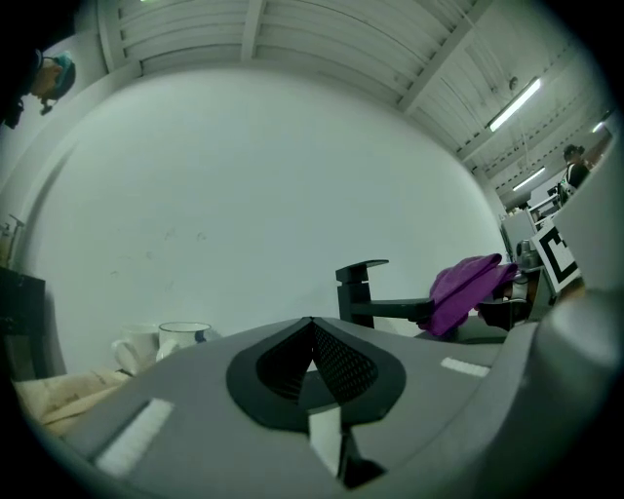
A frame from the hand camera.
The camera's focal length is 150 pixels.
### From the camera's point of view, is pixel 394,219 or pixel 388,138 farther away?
pixel 388,138

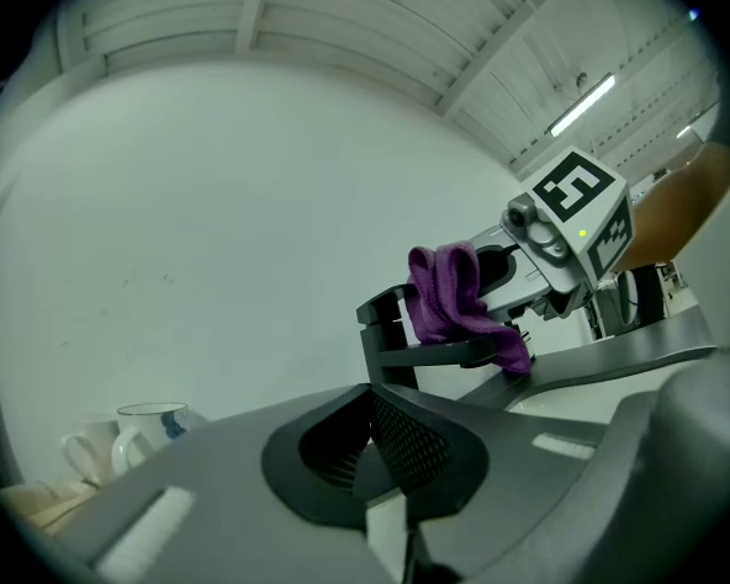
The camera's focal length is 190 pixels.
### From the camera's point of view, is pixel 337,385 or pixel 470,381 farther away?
pixel 470,381

